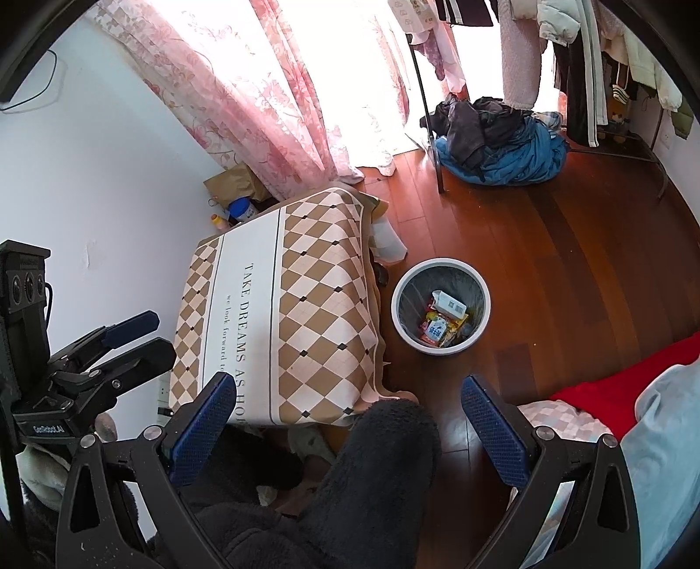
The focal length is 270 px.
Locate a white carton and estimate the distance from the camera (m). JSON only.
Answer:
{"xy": [449, 304], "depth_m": 0.763}

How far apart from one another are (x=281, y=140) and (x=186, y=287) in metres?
0.74

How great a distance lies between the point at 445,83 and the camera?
2.716ft

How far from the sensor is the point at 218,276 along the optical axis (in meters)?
0.73

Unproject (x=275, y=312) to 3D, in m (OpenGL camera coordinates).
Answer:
(-0.162, -0.031, -0.591)

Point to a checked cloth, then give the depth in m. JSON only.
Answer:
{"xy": [280, 307], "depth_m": 0.592}

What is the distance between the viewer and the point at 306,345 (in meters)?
0.53

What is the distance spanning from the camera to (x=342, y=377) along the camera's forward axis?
0.47 meters

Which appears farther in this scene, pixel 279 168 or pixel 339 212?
pixel 279 168

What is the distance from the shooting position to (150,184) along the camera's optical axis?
3.109 ft

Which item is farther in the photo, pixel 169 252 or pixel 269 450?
pixel 169 252

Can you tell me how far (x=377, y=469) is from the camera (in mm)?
326

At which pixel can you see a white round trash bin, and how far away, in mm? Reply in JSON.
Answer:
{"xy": [403, 324], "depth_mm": 682}

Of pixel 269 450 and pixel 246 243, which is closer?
pixel 269 450

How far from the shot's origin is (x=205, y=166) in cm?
124.1

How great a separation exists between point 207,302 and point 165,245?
1.998 feet

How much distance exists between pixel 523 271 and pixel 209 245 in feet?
3.65

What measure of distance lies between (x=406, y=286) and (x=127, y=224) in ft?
3.72

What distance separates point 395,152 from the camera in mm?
1294

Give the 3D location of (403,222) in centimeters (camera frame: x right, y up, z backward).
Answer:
(23.8, 32.7, -111.0)
